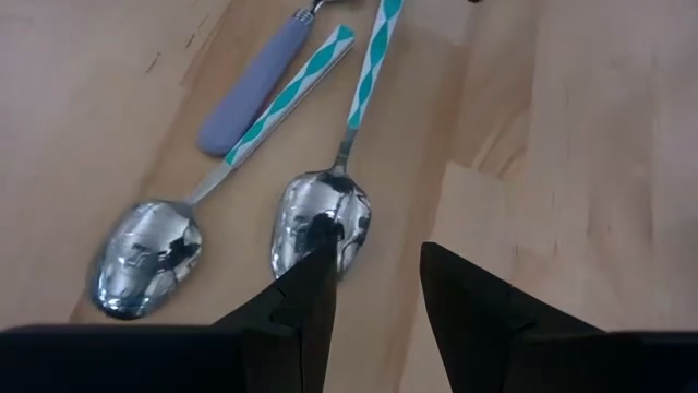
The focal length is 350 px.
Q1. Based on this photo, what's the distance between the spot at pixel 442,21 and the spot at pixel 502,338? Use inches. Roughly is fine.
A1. Best guess: 8 inches.

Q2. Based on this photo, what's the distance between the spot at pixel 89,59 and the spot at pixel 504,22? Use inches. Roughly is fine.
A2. Best guess: 9 inches.

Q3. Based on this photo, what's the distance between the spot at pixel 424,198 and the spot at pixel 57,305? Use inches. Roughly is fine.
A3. Best guess: 7 inches.

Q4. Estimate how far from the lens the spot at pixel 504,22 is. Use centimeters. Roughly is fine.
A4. Looks like 23 centimeters.

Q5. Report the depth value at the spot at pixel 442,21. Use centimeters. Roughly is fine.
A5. Depth: 22 centimeters.

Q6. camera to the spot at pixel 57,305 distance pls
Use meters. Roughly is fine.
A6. About 0.14 meters.

